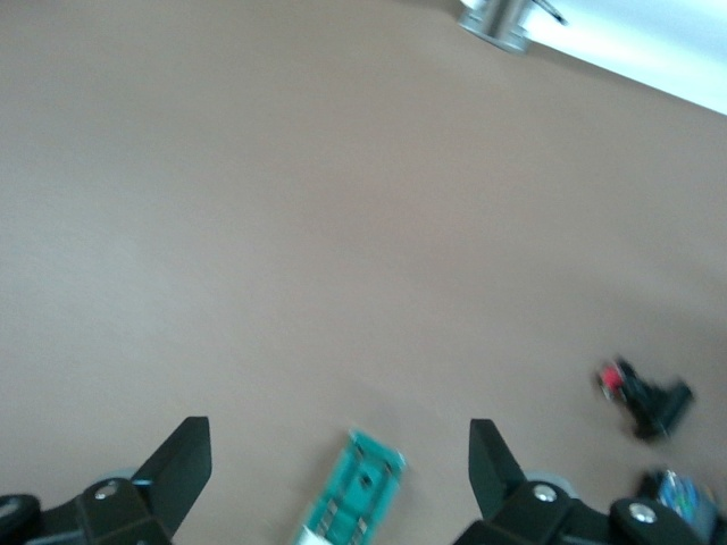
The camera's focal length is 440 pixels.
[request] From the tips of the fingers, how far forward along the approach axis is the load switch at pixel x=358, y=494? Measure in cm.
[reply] Along the tool axis, the load switch at pixel x=358, y=494 sits beyond the tool tip by 10.9 cm.
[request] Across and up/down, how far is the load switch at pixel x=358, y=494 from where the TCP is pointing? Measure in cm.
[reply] The end effector points straight at the load switch at pixel x=358, y=494 after shifting 0.5 cm right and 8.7 cm down.
